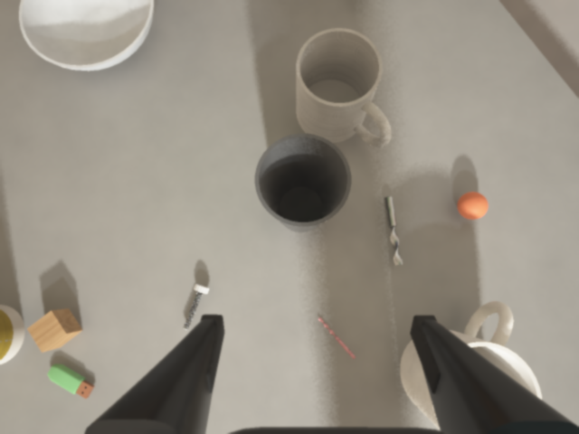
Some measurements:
If you measured straight from the spot at [302, 416] to the block at [54, 329] with a ruler, what would you get? Roughly is fine.
~244mm
Depth to the mug at [339, 80], please. Roughly is fine.
399mm.
How far does the camera sit from the cup at [302, 181]? Roughly is fine.
Its depth is about 365mm.
Along the viewing direction, how far away is the ball at [472, 205]? Roughly is fine.
The depth is 352mm.
Between the USB stick at [70, 381] and the spot at [543, 51], which is nearer the lens?
The USB stick at [70, 381], it seems.
